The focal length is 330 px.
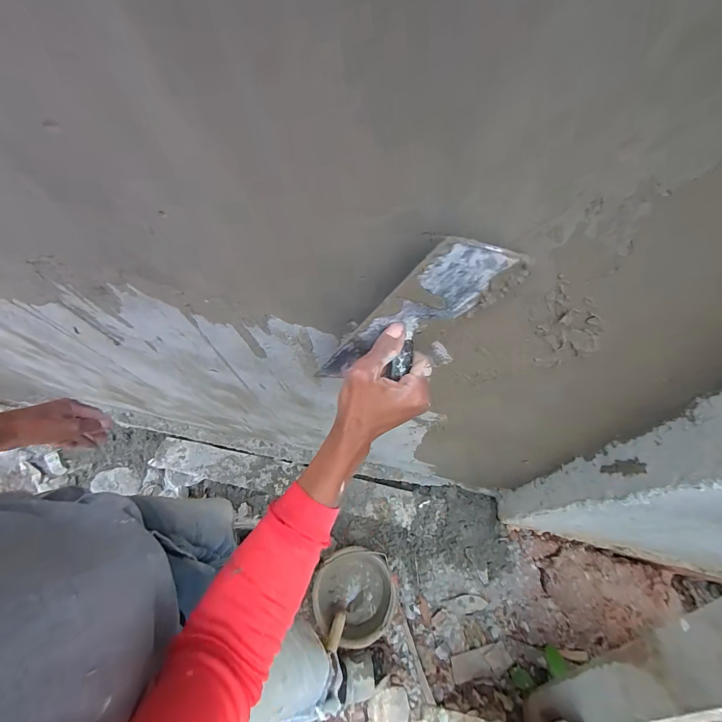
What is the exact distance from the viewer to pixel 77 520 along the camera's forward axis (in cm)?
34.7

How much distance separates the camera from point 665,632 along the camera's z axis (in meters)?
0.54

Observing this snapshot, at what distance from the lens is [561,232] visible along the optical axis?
0.819ft

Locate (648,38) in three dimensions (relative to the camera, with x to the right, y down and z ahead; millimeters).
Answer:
(140, -157, 161)

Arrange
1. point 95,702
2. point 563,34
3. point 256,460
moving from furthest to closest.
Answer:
point 256,460 → point 95,702 → point 563,34

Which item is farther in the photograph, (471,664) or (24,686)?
(471,664)

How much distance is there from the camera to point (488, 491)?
46.51 inches

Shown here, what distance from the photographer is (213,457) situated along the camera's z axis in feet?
4.51

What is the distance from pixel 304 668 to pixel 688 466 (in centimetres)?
67.0

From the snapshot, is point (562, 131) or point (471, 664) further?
point (471, 664)

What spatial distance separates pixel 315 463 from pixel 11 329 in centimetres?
86.2

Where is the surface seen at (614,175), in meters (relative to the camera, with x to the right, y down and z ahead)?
(0.162, -0.119, 0.212)

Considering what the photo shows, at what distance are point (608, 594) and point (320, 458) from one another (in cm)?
123.0

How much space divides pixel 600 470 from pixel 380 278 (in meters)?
0.49

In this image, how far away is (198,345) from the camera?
1.931 ft

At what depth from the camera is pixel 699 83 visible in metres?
0.17

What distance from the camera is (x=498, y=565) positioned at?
111.5 centimetres

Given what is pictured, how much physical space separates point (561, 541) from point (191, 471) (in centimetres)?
141.1

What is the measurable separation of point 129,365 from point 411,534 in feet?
3.38

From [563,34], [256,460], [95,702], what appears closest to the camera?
[563,34]

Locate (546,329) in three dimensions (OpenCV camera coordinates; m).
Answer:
(0.193, -0.033, 0.344)

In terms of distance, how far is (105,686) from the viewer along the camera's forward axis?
0.23m

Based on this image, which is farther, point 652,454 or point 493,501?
point 493,501
